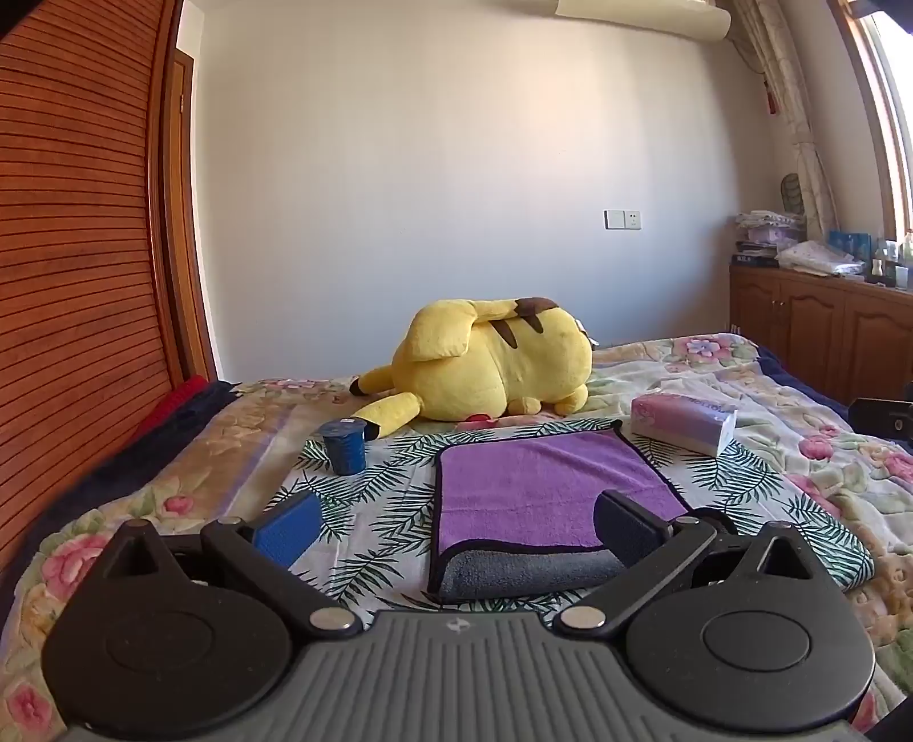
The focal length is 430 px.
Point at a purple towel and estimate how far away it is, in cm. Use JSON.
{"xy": [514, 500], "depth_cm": 47.0}
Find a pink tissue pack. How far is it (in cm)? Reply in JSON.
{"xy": [702, 426], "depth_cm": 51.6}
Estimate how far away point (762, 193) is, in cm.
153.1
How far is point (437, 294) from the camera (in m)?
1.71
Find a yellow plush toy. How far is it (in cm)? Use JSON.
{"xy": [464, 359], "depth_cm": 73.5}
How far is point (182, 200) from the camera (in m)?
1.42
